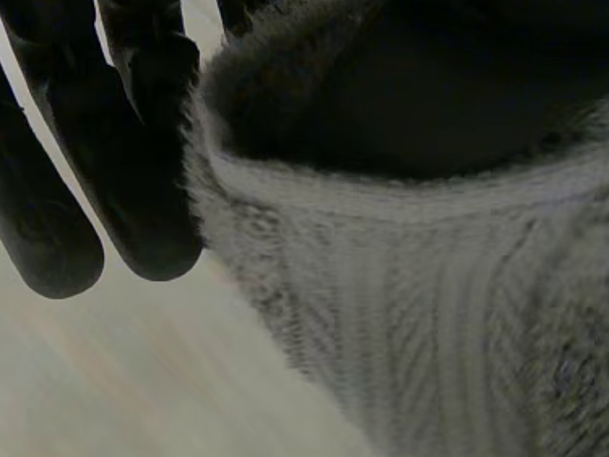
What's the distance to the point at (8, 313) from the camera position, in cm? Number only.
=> 51.3
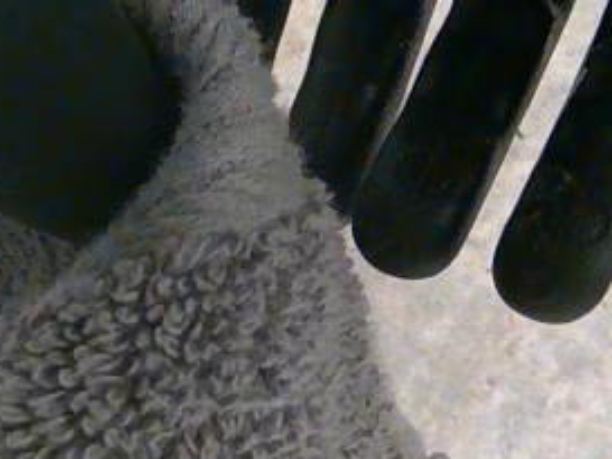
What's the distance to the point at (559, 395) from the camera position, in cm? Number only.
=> 69.4
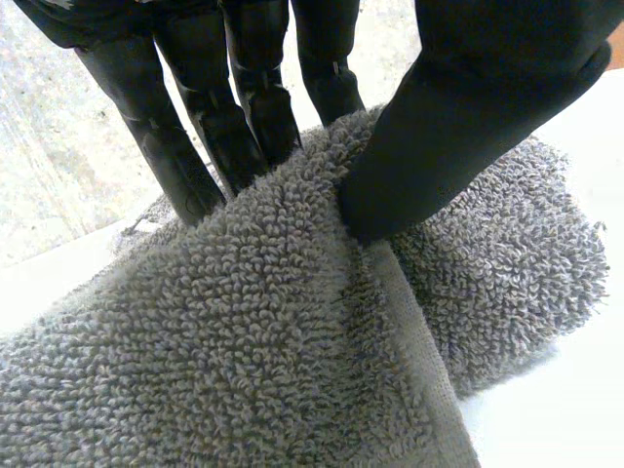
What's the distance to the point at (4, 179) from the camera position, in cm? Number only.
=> 49.7
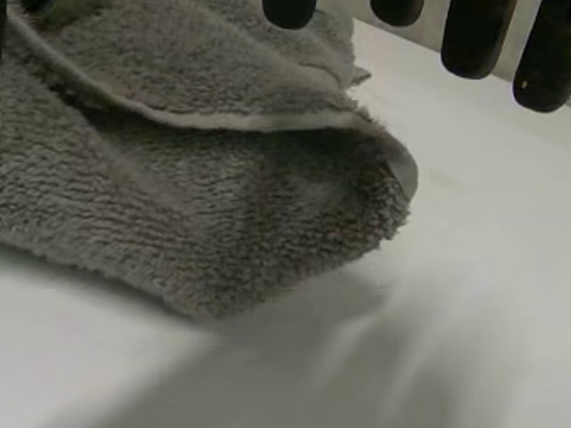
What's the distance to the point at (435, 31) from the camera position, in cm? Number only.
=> 69.4
